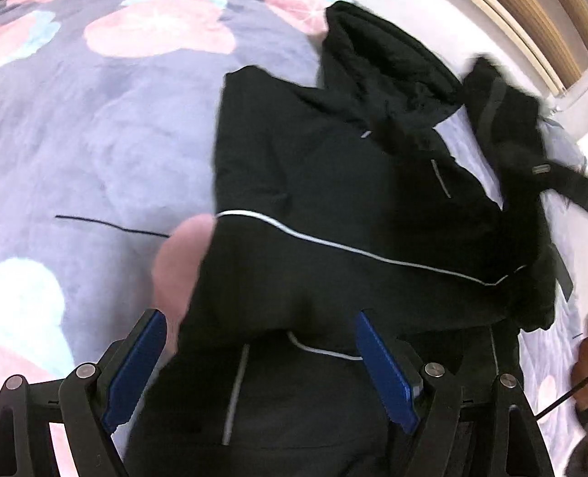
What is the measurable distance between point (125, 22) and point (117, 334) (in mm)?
425

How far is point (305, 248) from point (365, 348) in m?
0.144

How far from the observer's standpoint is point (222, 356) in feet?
0.603

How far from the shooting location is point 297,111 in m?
0.287

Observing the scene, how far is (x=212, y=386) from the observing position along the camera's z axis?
0.173 meters

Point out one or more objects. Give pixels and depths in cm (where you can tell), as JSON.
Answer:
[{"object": "thin black cord", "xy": [124, 229]}, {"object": "floral blanket", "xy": [63, 130], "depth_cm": 19.9}, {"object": "black hooded jacket", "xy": [336, 208], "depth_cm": 26.9}]

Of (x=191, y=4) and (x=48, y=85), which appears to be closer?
(x=48, y=85)

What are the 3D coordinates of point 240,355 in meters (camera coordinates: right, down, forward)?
(-0.037, 0.086, 0.189)

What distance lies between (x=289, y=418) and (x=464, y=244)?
30.2 centimetres

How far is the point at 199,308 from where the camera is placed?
0.188 metres

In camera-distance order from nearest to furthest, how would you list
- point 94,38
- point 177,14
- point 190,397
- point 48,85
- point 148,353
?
point 148,353 → point 190,397 → point 48,85 → point 94,38 → point 177,14

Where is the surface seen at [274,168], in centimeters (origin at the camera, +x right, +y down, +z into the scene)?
(-1.7, -6.4, 25.3)

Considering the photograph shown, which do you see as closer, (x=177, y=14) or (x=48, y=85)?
(x=48, y=85)

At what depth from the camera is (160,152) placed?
0.236 meters

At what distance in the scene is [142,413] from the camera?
0.144 meters

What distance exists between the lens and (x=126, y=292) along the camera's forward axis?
18.7cm

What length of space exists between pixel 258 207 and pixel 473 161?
47.1 cm

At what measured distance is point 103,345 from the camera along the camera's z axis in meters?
0.164
